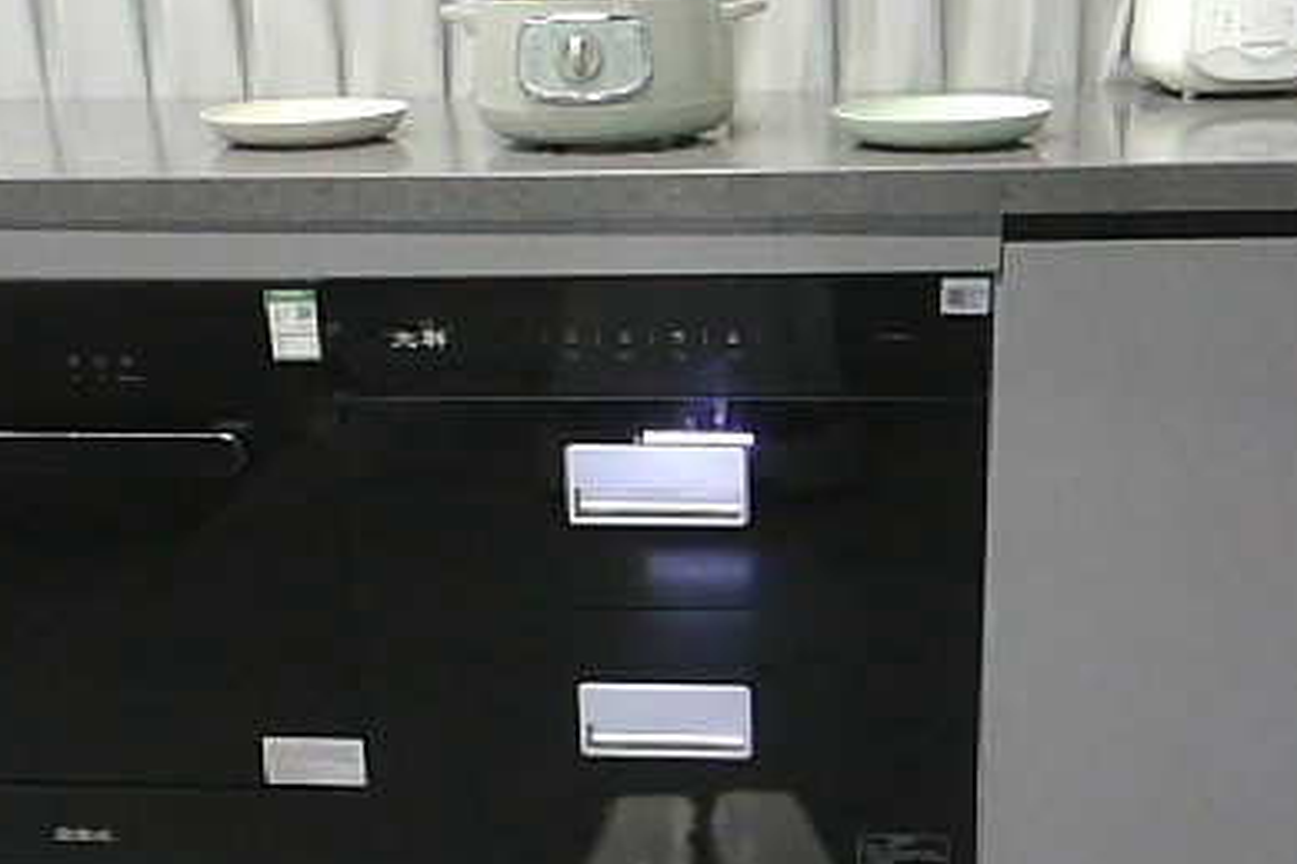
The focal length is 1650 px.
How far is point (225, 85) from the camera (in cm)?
202.3
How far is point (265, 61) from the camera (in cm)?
200.3
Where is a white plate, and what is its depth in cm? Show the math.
Pixel: (888, 121)
Endpoints: (838, 121), (1045, 121)
Apparent size = 1045 - 838 = 207 px
Real size ≈ 17.6 cm
Depth = focal length × real size / apparent size = 1650 × 17.6 / 207 = 140.3 cm
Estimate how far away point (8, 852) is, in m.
1.681
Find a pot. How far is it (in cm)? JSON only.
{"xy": [621, 65], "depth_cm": 142.9}
